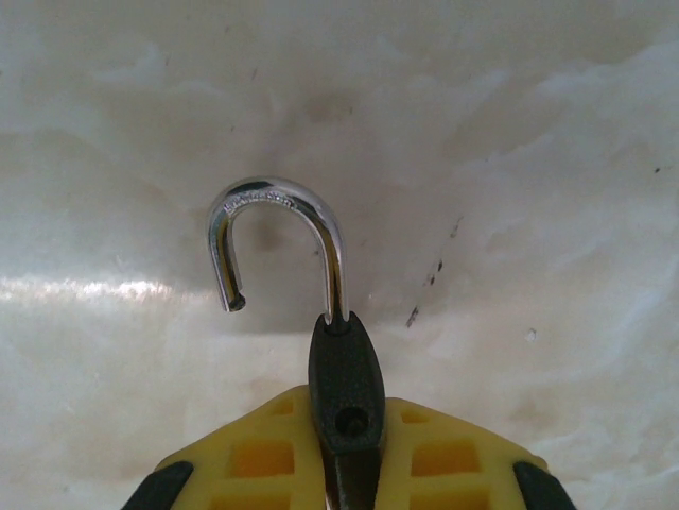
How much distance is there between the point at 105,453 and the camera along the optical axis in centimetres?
11.5

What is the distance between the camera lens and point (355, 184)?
0.306 ft

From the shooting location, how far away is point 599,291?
0.12 meters

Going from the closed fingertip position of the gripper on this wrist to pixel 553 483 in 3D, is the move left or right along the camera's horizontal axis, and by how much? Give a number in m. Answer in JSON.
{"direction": "right", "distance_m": 0.030}

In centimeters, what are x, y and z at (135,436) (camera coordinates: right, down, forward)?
(-5.6, 4.9, 11.4)

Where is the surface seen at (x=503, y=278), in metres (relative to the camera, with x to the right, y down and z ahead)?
(0.044, 0.005, 0.113)

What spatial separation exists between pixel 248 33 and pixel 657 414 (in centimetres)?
18.7

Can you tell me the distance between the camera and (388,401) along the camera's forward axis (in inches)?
3.36

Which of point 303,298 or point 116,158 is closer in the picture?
point 116,158

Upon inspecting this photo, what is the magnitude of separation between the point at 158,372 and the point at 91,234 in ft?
0.13

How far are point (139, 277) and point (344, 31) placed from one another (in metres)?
0.07

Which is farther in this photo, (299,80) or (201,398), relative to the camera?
(201,398)

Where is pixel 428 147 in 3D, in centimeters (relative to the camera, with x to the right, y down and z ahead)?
(2.0, -2.5, 9.3)

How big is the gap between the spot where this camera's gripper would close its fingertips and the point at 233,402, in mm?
37

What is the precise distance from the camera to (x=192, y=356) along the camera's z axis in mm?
106

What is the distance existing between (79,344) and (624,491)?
213mm

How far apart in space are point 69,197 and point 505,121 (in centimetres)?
9.4

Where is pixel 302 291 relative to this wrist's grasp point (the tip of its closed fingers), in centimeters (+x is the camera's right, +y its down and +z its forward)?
(-1.0, -2.7, 1.0)

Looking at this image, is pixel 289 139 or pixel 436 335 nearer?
pixel 289 139

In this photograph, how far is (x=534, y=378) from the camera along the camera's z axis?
5.24 inches

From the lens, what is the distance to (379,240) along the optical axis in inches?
3.96

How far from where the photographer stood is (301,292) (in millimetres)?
103

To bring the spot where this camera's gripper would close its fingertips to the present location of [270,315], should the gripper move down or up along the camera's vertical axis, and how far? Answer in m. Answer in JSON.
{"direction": "up", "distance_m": 0.021}

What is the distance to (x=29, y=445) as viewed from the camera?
109 millimetres
